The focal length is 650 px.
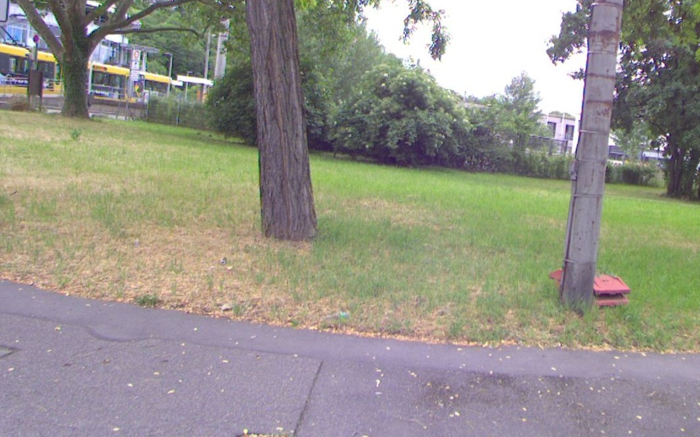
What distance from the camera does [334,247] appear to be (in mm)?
7176

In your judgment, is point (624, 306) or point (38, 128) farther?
point (38, 128)

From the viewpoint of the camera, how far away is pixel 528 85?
222ft

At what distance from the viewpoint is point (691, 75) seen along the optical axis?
2691cm

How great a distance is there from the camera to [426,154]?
24.2 meters

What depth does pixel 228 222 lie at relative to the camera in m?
8.28

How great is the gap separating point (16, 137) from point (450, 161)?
653 inches

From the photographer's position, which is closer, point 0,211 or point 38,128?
point 0,211

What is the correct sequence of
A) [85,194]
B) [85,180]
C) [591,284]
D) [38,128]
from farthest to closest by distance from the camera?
1. [38,128]
2. [85,180]
3. [85,194]
4. [591,284]

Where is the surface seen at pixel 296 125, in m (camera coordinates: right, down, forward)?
(-0.56, -0.97, 7.16)

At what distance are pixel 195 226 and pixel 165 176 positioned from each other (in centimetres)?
421

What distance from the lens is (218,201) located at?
968 centimetres

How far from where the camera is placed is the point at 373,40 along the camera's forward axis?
5558 cm

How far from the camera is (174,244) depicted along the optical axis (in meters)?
6.79

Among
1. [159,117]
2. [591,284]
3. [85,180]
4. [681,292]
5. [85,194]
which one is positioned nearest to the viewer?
[591,284]

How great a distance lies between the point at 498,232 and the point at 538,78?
64677mm

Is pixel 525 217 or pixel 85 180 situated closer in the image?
pixel 85 180

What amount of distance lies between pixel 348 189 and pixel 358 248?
541 cm

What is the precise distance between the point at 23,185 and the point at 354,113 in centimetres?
1712

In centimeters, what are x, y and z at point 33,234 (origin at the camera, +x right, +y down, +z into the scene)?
(-297, 13, 680)

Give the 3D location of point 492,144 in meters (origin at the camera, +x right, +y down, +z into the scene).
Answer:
(6.37, -3.19, 28.19)

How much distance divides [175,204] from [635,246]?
6632 millimetres

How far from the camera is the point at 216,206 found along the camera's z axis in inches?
366
